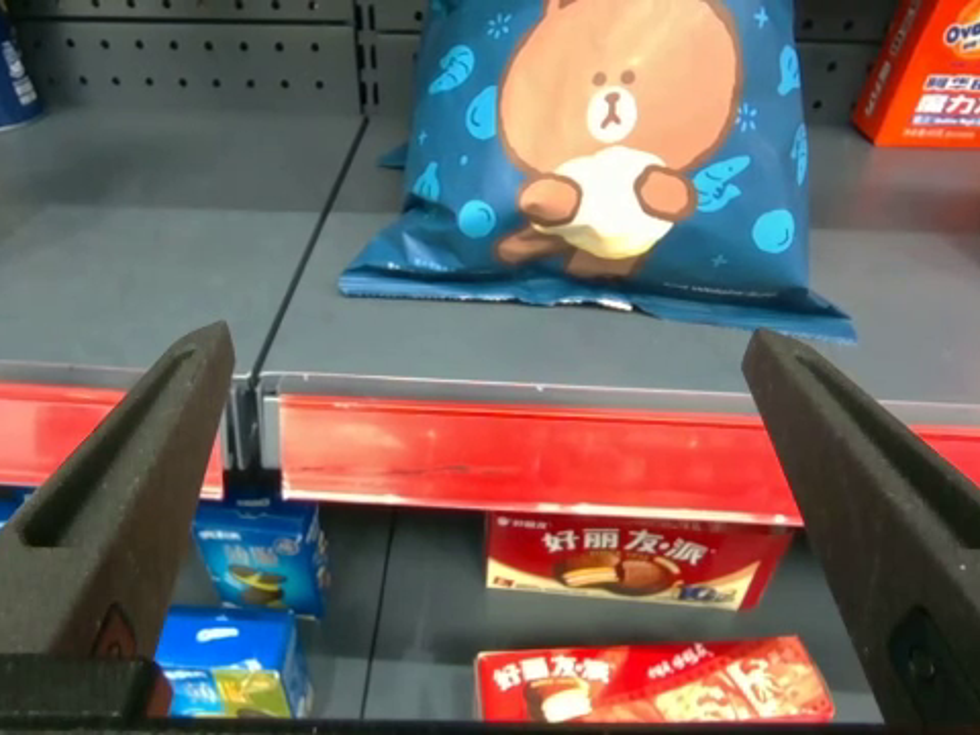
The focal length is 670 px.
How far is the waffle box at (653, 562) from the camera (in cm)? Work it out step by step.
Actual span ≈ 25.2 cm
Opposite edges: (489, 553), (774, 569)
Apparent span = √((774 - 489)² + (569 - 553)²) = 285 px
Distance = focal length × actual span / apparent span = 670 × 25.2 / 285 = 59.2 cm
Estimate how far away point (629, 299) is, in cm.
29.1
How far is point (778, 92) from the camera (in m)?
0.254
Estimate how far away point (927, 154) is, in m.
0.422
